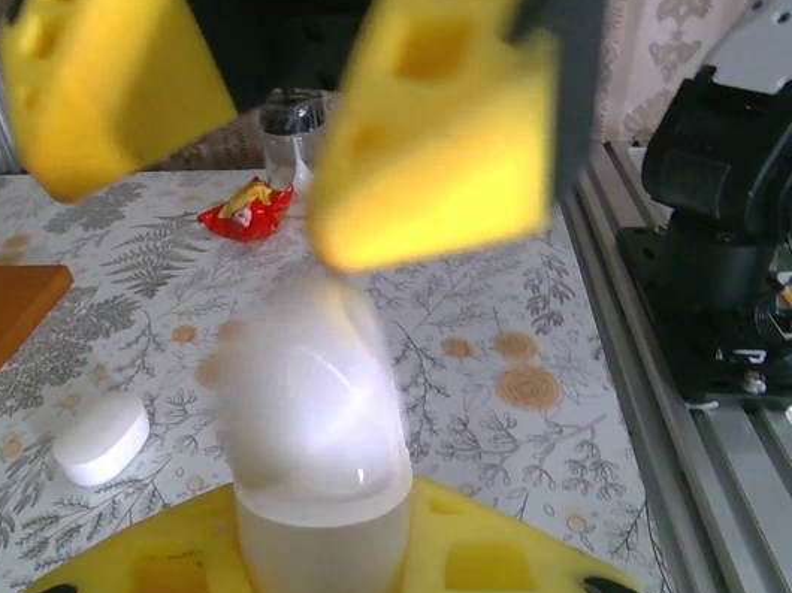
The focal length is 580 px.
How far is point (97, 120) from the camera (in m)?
0.122
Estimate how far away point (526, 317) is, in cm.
42.0
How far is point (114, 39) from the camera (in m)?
0.120
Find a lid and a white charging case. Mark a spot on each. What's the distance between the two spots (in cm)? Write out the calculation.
Lid: pixel (292, 111), depth ≈ 52.7 cm
White charging case: pixel (99, 444), depth ≈ 32.9 cm
Gap in the image plane ≈ 27.3 cm
Depth gap = 52.7 − 32.9 = 19.8 cm
Straight-line distance = √(gap in the image plane² + depth gap²) = √(27.3² + 19.8²) = 33.7 cm
